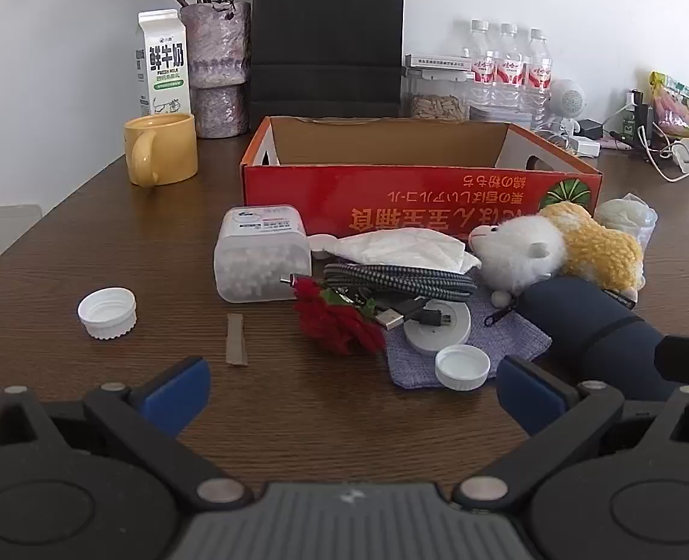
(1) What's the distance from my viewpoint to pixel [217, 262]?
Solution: 0.285 metres
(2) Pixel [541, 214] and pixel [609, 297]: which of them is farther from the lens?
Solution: Pixel [541, 214]
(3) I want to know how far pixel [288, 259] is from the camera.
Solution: 0.296 metres
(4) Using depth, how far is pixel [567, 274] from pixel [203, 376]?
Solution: 0.271 metres
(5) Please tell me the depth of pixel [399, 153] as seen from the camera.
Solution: 0.568 metres
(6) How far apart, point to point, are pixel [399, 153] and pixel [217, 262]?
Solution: 0.357 metres
